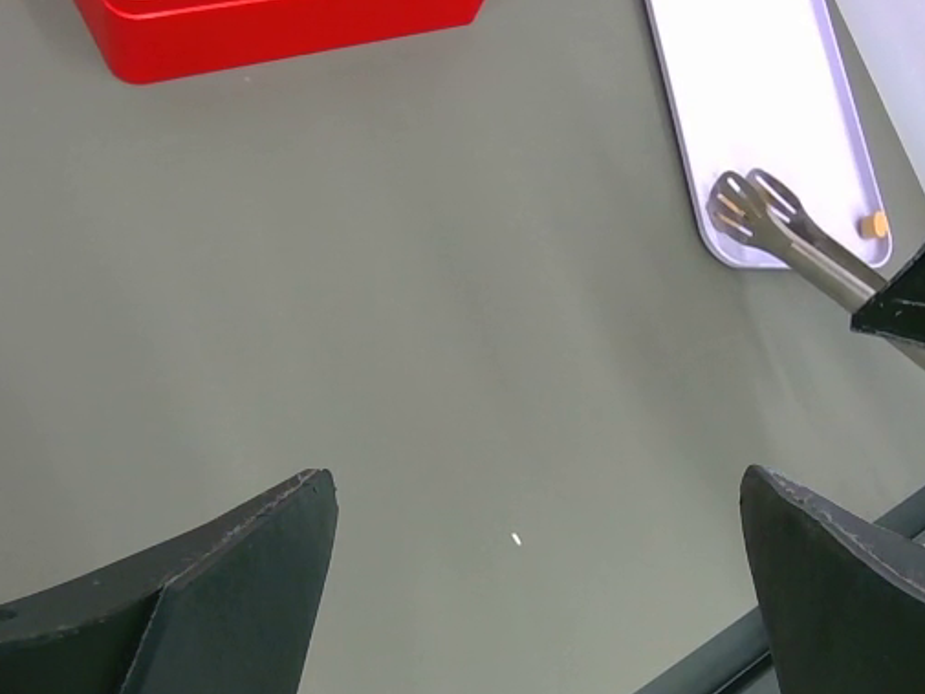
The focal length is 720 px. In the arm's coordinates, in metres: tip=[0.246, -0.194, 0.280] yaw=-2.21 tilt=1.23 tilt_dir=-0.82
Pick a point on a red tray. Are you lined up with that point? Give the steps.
Red tray: pixel (226, 26)
Going straight down, the gripper lands at: (315, 569)
Error right in the image ≈ -0.084 m
Error up in the image ≈ 0.279 m
Image right, in the arm's axes = (cos(yaw), sin(yaw)) = (cos(-2.21), sin(-2.21)) = (-0.597, -0.803)
Image up, in the arm's axes = (-sin(yaw), cos(yaw)) = (0.803, -0.597)
Move = error right × image right + error up × image up = -0.084 × (-0.597, -0.803) + 0.279 × (0.803, -0.597) = (0.274, -0.099) m
Goal = tip + move = (0.246, -0.194) + (0.274, -0.099) = (0.520, -0.293) m
Distance to move = √(0.274² + (-0.099)²) = 0.291 m
Lined up (within 0.02 m)? 0.291 ≥ 0.02, so no
